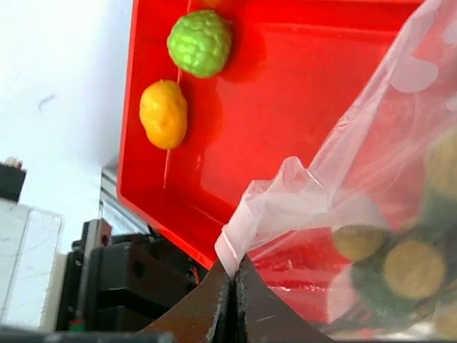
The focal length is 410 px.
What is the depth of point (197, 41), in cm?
45.8
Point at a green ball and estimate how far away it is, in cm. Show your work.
Position in the image: (200, 37)
Endpoints: (186, 71), (215, 13)
Size in pixels = sqrt((215 - 186)**2 + (71 - 13)**2) = 65 px
Actual size ~ 7.2 cm
Depth = focal length * actual size / size in pixels = 410 * 7.2 / 65 = 45.4 cm
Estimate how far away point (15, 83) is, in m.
0.636
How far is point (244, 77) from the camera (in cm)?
49.7
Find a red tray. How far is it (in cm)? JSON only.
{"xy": [311, 43], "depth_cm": 42.1}
